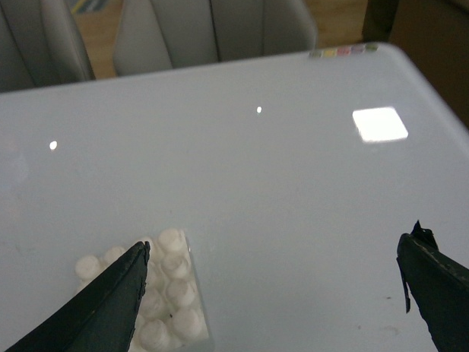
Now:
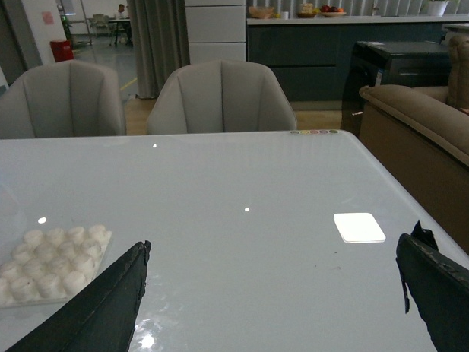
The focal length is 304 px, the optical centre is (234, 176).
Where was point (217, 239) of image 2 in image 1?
[212, 268]
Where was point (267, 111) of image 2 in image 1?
[274, 19]
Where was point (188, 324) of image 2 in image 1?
out of view
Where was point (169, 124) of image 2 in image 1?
[143, 54]
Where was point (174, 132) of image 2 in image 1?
[152, 64]
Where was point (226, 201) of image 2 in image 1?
[224, 193]
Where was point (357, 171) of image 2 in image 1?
[409, 119]
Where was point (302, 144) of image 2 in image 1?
[326, 74]
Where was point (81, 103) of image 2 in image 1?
[24, 32]
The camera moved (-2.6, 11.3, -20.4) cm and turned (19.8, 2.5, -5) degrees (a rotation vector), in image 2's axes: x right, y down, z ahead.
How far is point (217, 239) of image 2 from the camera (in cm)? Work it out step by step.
In image 1: (212, 268)
Lens distortion: small
Corrected for the turn = (212, 268) rotated by (-19.8, -2.5, 5) degrees = (178, 399)
Disparity in y = 399 - 239 = 160 px
Pixels from centre = 399 - 176 = 223 px
Depth = (focal length * move down - pixels from centre * move ahead) / disparity = (304 * 11.3 - 223 * (-20.4)) / 160 = (3435.2 - (-4549.2)) / 160 = 7984.4 / 160 = 49.9 cm
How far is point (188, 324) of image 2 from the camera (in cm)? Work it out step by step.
In image 1: out of view, so can't triangulate
Depth ~ 36.4 cm
